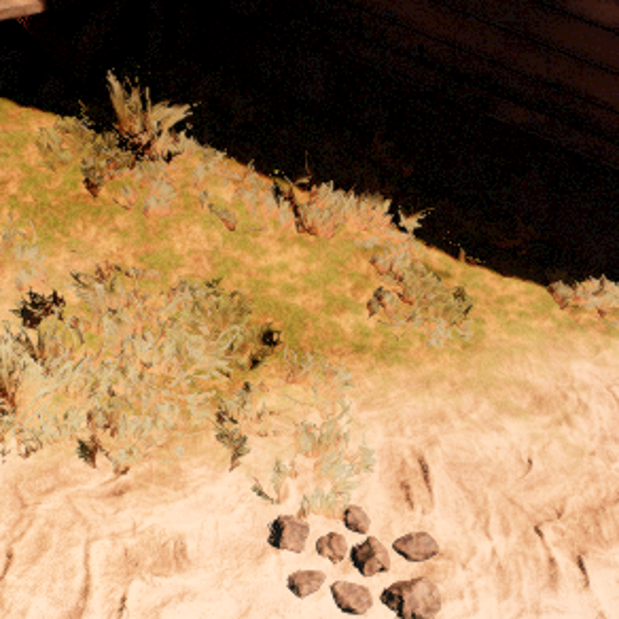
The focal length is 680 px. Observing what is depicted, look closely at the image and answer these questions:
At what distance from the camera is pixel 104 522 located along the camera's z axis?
2663 mm

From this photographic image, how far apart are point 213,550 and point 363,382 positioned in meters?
1.32

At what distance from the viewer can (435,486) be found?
10.4 ft

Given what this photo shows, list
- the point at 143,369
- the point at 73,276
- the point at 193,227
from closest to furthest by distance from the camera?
the point at 143,369, the point at 73,276, the point at 193,227

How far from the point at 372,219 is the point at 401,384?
132cm

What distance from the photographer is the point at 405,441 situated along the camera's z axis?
11.0ft

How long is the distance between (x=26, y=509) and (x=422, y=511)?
65.5 inches

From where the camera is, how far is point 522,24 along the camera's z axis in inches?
179

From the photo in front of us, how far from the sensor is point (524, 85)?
186 inches

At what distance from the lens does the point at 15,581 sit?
2387mm

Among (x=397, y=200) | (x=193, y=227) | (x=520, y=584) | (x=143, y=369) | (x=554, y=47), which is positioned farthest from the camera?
(x=397, y=200)

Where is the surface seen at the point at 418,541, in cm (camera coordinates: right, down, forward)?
(47, 100, 282)

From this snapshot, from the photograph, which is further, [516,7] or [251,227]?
[516,7]

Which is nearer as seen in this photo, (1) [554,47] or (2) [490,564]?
(2) [490,564]

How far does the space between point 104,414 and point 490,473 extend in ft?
6.15

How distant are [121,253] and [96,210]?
1.08ft

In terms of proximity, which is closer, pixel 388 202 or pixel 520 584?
pixel 520 584

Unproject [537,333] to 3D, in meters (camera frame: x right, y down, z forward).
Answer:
(1.51, 0.17, 4.39)

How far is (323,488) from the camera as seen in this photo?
118 inches

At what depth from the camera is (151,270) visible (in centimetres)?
372

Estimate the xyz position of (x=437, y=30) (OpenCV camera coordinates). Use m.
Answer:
(0.89, -1.89, 4.79)

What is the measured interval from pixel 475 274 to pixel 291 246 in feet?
4.58

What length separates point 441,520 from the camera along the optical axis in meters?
3.00
